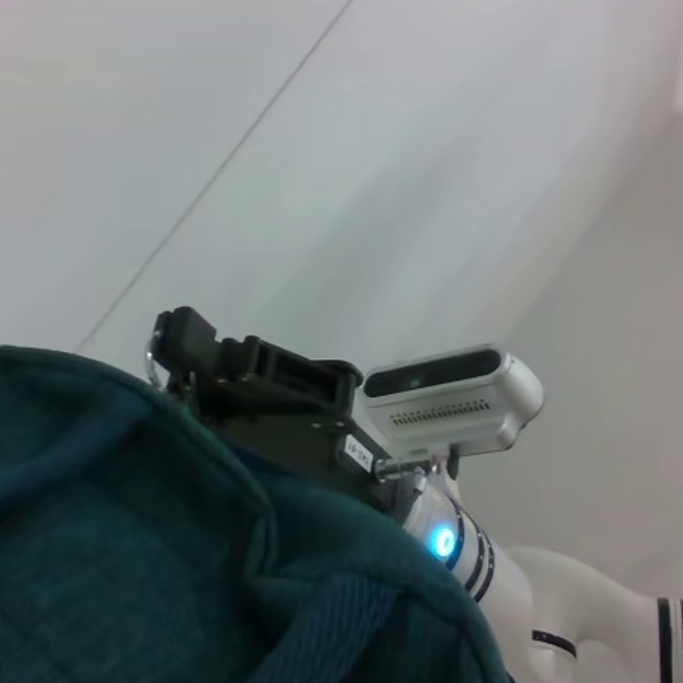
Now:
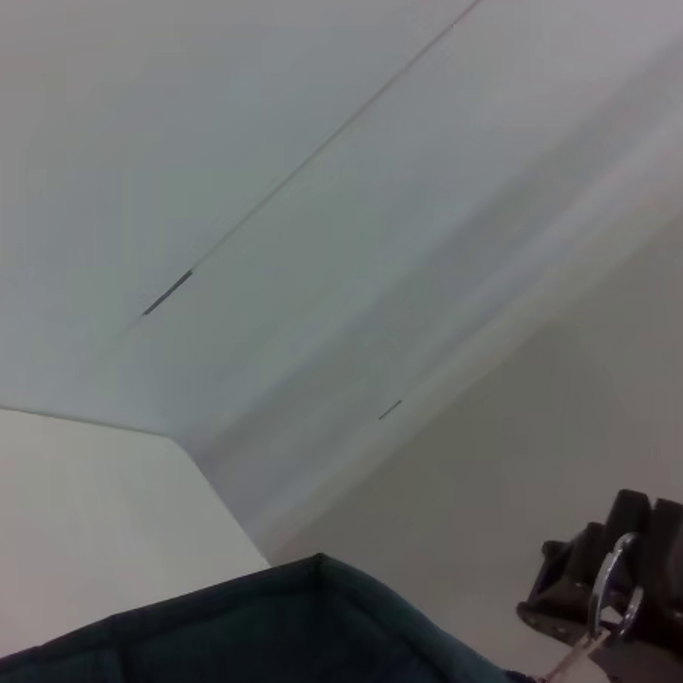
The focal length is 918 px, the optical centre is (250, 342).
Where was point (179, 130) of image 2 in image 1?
[21, 253]
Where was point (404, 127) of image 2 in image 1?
[210, 248]
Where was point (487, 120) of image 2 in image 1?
[281, 241]
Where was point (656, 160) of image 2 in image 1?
[457, 278]
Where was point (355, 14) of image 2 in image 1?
[141, 158]
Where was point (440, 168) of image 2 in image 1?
[254, 284]
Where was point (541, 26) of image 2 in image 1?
[299, 163]
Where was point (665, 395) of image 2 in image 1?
[537, 489]
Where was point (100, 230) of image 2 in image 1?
out of view
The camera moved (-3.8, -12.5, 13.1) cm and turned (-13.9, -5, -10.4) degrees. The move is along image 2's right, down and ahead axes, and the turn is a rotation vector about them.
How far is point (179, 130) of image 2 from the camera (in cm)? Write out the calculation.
Match in image 1: (21, 253)
Lens distortion: small
Corrected for the turn = (21, 253) rotated by (13.9, 5, 10.4) degrees = (135, -13)
Shift in y = -13 − 130 = -143 px
Pixels from centre = -13 − 342 = -355 px
Depth = (focal length × move down − pixels from centre × move ahead) / shift = (918 × (-12.5) − (-355) × 13.1) / (-143) = (-11475 − (-4650.5)) / (-143) = -6824.5 / (-143) = 47.7 cm
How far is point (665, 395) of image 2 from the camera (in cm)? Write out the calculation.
Match in image 1: (537, 489)
Lens distortion: small
Corrected for the turn = (537, 489) rotated by (13.9, 5, 10.4) degrees = (610, 324)
Shift in y = 324 − 395 = -71 px
Pixels from centre = 324 − 342 = -18 px
Depth = (focal length × move down − pixels from centre × move ahead) / shift = (918 × (-12.5) − (-18) × 13.1) / (-71) = (-11475 − (-235.8)) / (-71) = -11239.2 / (-71) = 158.3 cm
